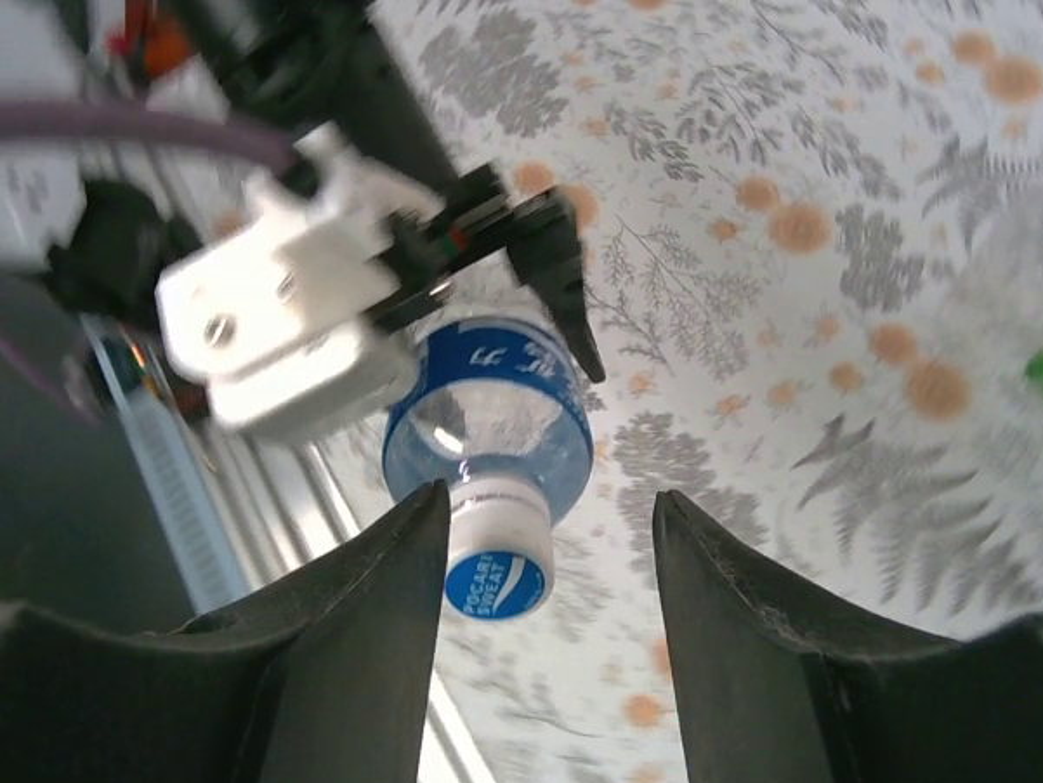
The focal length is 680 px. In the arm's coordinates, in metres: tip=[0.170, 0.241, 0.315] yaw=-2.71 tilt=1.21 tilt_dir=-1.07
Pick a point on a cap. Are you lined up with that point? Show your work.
Cap: pixel (500, 547)
Spot straight below the gripper: (639, 598)
Offset right in the picture ≈ -0.015 m
Offset up in the picture ≈ -0.007 m, after correcting for the viewing angle (in raw pixels, the point is above the landing spot)
Picture right, in the arm's axes = (cos(yaw), sin(yaw)) = (cos(-2.71), sin(-2.71)) = (-0.908, -0.418)
Picture up, in the arm's axes = (-sin(yaw), cos(yaw)) = (0.418, -0.908)
Move = offset right × picture right + offset up × picture up = -0.015 × (-0.908, -0.418) + (-0.007) × (0.418, -0.908) = (0.011, 0.013) m
Target = tip + move = (0.170, 0.241) + (0.011, 0.013) = (0.181, 0.254) m
Distance to move = √(0.011² + 0.013²) = 0.017 m
Lined up (within 0.02 m)? 0.017 < 0.02, so yes
